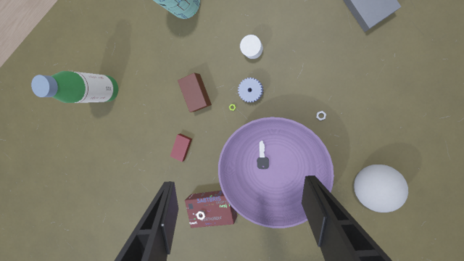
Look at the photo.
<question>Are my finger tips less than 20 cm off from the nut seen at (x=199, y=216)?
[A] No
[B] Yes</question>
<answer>[A] No</answer>
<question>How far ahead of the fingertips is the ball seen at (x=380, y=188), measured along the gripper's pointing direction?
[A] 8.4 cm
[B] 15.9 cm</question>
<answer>[B] 15.9 cm</answer>
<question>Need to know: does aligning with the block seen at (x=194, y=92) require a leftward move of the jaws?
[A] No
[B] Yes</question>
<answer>[B] Yes</answer>
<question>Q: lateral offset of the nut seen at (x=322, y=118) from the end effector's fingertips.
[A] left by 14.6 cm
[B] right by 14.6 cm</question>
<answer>[B] right by 14.6 cm</answer>
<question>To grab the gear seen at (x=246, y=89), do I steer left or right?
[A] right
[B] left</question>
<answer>[A] right</answer>
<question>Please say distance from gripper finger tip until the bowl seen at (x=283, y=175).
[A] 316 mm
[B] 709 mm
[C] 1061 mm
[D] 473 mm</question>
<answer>[A] 316 mm</answer>
